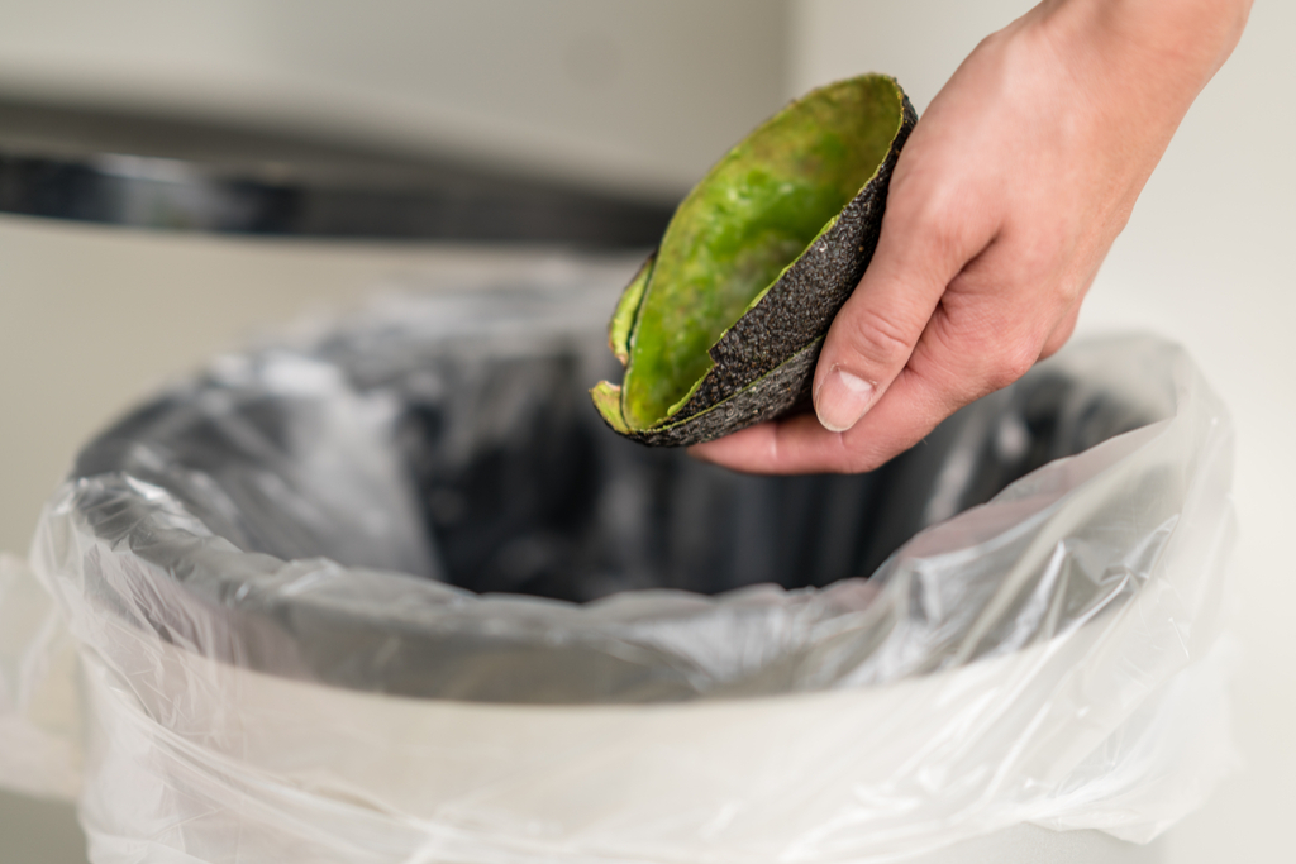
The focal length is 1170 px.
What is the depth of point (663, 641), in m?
0.245
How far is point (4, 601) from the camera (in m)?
0.322
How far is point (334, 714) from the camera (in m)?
0.247
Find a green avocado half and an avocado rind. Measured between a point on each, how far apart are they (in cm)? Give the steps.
Green avocado half: at (757, 270), depth ≈ 29.7 cm
Avocado rind: at (766, 325), depth ≈ 25.7 cm
Offset across the image ≈ 1.8 cm
Depth offset = 29.7 - 25.7 = 4.0 cm
Total distance = √(offset across the image² + depth offset²) = √(1.8² + 4.0²) = 4.4 cm
